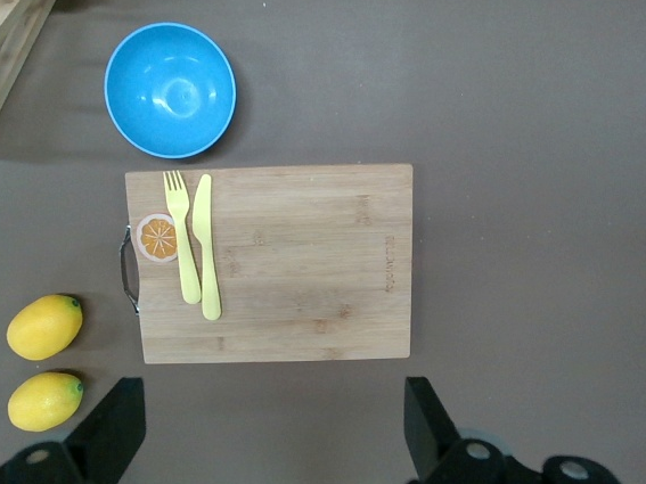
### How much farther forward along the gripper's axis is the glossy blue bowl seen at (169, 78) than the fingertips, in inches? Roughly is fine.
About 13 inches

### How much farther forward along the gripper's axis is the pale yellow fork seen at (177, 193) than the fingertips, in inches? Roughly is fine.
About 14 inches

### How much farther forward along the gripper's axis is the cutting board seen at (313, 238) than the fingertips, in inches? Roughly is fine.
About 14 inches

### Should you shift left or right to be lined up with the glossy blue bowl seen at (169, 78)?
Left

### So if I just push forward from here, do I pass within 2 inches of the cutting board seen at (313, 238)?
Yes

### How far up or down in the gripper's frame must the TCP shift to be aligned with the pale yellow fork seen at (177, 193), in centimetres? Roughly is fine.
Up by 6 centimetres

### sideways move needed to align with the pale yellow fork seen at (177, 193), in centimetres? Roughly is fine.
Left by 13 centimetres

